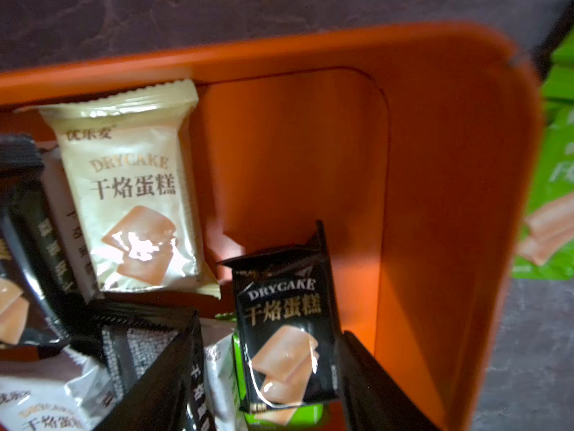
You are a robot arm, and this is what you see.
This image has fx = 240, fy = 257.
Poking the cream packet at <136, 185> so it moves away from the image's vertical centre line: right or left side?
Right
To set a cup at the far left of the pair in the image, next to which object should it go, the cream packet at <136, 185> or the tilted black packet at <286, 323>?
The cream packet
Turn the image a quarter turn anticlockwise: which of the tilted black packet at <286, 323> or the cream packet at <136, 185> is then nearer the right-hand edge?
The tilted black packet
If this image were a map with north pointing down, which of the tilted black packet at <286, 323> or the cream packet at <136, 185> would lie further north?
The tilted black packet
